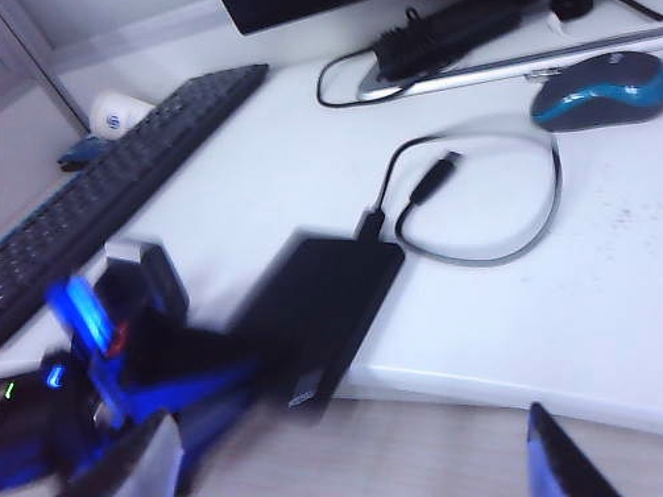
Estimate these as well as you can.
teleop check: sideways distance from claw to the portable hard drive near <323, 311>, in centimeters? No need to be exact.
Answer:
left 5 centimeters
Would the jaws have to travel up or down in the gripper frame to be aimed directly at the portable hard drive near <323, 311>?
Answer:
down
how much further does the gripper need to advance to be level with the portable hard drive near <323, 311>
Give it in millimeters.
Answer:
193 millimeters
